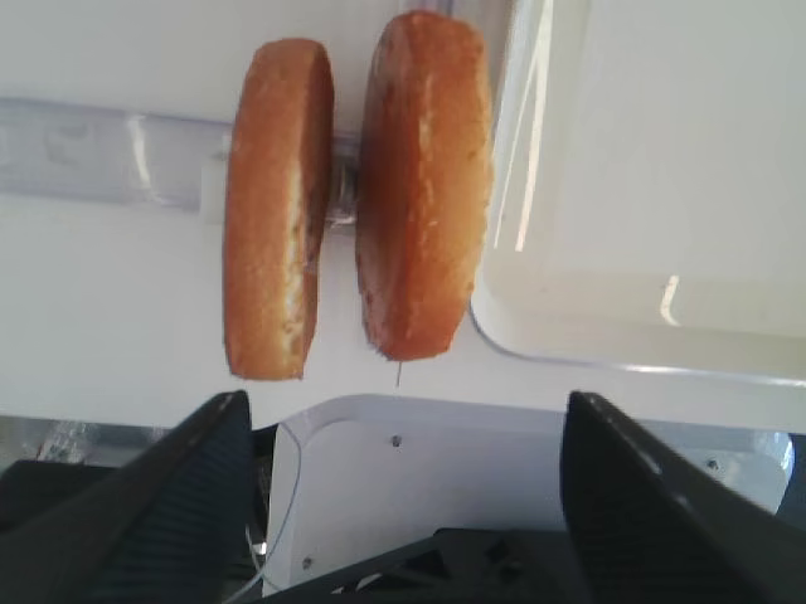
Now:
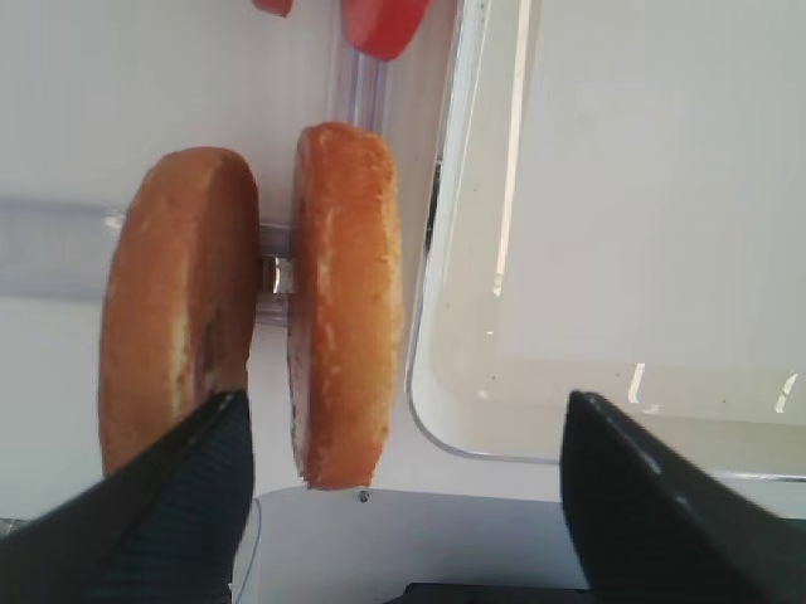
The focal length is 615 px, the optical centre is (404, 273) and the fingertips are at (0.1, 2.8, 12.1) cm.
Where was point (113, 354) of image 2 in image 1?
[241, 204]
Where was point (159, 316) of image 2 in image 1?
[279, 169]
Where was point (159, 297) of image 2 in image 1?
[278, 152]
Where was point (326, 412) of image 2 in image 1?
[422, 264]
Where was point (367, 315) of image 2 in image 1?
[463, 171]
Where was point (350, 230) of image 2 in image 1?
[447, 94]
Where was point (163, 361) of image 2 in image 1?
[281, 210]
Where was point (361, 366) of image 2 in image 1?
[455, 221]
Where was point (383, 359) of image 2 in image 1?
[476, 215]
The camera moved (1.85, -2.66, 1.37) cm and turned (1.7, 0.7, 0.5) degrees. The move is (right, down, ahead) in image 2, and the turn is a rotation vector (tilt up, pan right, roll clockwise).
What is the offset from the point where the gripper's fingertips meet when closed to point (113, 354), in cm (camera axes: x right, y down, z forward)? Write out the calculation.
Same point in image 1: (241, 204)
Lens distortion: small
Corrected for the turn = (241, 204) rotated by (-1.7, -0.7, -0.5) degrees = (233, 224)
Shift in y = 224 - 354 = -130 px
Pixels from centre = 224 - 273 = -49 px
Depth = (focal length * move down - pixels from centre * move ahead) / shift = (615 * (-2.66) - (-49) * 1.37) / (-130) = (-1635.9 - (-67.13)) / (-130) = -1568.77 / (-130) = 12.1 cm
Right of the camera = (x - centre x) * depth / focal length = (113 - 404) * 12.1 / 615 = -5.7 cm
Down from the camera = (y - centre y) * depth / focal length = (354 - 273) * 12.1 / 615 = 1.6 cm
From the fingertips = (right, down, depth) - fingertips = (-5.7, 1.6, 12.1) - (0.1, 2.8, 12.1) = (-5.8, -1.2, 0.0) cm
Between the fingers? no
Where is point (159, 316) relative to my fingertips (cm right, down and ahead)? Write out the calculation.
Same point in image 1: (279, 169)
Lens distortion: small
Corrected for the turn = (279, 169) rotated by (-1.7, -0.7, -0.5) degrees = (271, 189)
Shift in y = 189 - 316 = -127 px
Pixels from centre = 189 - 273 = -84 px
Depth = (focal length * move down - pixels from centre * move ahead) / shift = (615 * (-2.66) - (-84) * 1.37) / (-127) = (-1635.9 - (-115.08)) / (-127) = -1520.82 / (-127) = 12.0 cm
Right of the camera = (x - centre x) * depth / focal length = (159 - 404) * 12.0 / 615 = -4.8 cm
Down from the camera = (y - centre y) * depth / focal length = (316 - 273) * 12.0 / 615 = 0.8 cm
From the fingertips = (right, down, depth) - fingertips = (-4.8, 0.8, 12.0) - (0.1, 2.8, 12.1) = (-4.9, -2.0, -0.1) cm
Between the fingers? no
